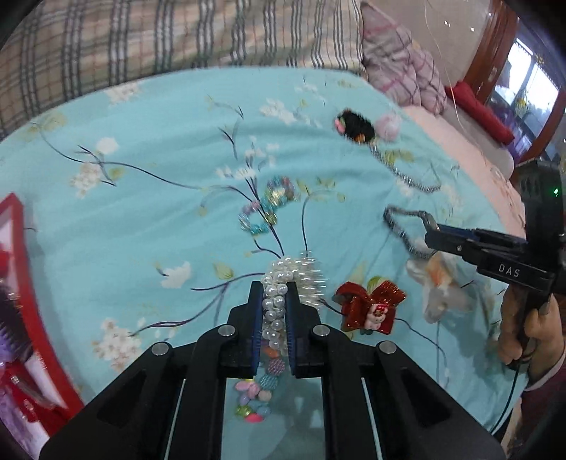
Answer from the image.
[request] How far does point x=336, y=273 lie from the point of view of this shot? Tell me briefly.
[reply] Roughly 0.180 m.
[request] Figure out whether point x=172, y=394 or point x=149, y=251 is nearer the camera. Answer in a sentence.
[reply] Pretty sure it's point x=172, y=394.
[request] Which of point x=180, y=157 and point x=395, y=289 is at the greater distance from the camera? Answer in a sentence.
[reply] I'd go with point x=180, y=157.
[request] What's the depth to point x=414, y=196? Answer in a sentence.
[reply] Point x=414, y=196 sits about 0.256 m away.
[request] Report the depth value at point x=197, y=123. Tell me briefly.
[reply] Depth: 0.226 m.
